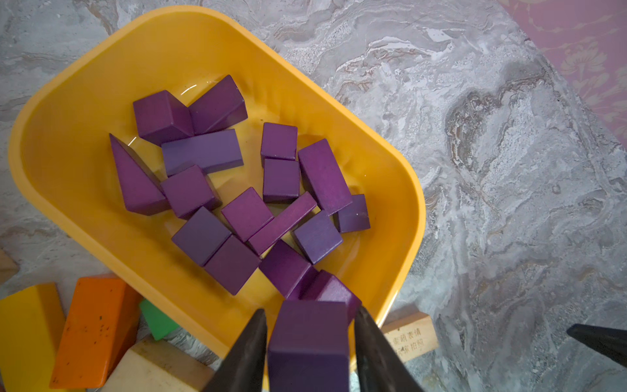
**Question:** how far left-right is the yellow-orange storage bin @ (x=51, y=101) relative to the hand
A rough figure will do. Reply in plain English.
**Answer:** Relative to the jaws, the side-to-side position of the yellow-orange storage bin @ (x=51, y=101) is 158 mm to the left.

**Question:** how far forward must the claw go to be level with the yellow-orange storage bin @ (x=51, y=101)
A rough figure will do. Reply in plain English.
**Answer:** Along the tool axis, the yellow-orange storage bin @ (x=51, y=101) sits beyond the tool tip by 80 mm.

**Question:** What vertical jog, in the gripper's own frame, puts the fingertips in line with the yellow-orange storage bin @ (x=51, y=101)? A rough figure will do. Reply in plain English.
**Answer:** In the eye-in-hand camera, the up/down gap between the gripper's aim and the yellow-orange storage bin @ (x=51, y=101) is 74 mm up.

